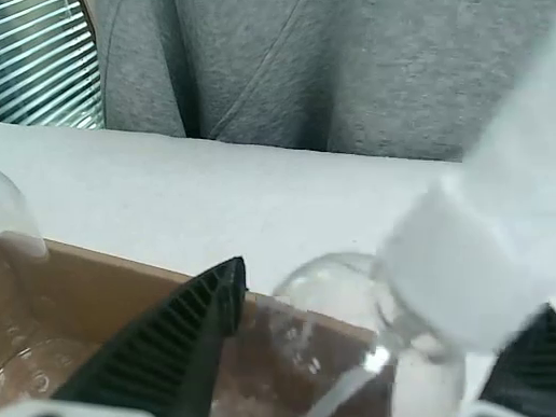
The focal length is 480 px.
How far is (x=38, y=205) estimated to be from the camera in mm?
304

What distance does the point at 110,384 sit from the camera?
0.287ft

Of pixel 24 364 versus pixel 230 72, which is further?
pixel 230 72

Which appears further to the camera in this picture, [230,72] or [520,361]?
[230,72]

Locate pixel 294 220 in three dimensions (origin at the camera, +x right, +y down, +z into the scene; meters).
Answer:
(0.010, 0.007, 0.278)

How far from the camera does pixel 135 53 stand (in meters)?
0.369

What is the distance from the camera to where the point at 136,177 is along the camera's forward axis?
323 mm

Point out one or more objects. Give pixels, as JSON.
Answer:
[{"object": "tilted bottle", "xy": [337, 322]}]

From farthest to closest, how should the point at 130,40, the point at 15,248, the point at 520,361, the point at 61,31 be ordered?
1. the point at 61,31
2. the point at 130,40
3. the point at 15,248
4. the point at 520,361

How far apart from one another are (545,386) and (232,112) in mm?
334

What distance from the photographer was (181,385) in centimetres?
9.1

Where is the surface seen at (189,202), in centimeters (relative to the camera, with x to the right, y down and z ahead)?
(-5.5, -0.4, 29.8)

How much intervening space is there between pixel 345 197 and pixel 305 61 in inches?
4.37

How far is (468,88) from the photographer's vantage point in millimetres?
301

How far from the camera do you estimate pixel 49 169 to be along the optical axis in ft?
1.102

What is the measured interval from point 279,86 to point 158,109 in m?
0.100

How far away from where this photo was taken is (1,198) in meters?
0.144

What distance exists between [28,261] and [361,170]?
0.683 ft
